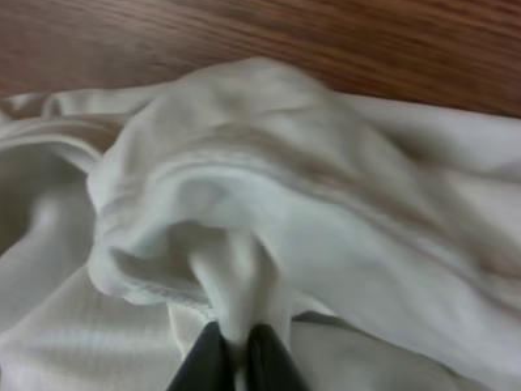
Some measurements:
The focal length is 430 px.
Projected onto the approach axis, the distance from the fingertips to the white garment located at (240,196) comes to 0.8in.
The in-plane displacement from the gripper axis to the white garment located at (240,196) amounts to 0.1in to the left and 1.0in up.
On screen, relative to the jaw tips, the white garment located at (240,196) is higher.
